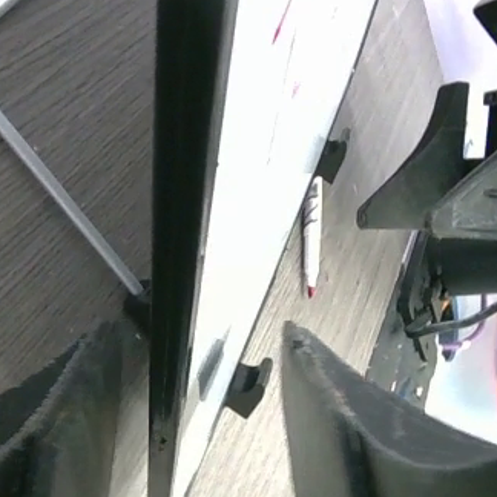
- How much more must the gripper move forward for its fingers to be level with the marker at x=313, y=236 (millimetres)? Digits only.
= 154
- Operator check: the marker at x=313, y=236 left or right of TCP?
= right
